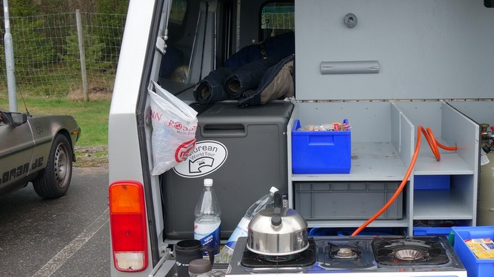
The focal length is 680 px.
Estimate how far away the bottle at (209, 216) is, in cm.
233.9
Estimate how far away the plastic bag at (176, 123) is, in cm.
235.0
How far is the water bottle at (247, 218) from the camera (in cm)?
231.0
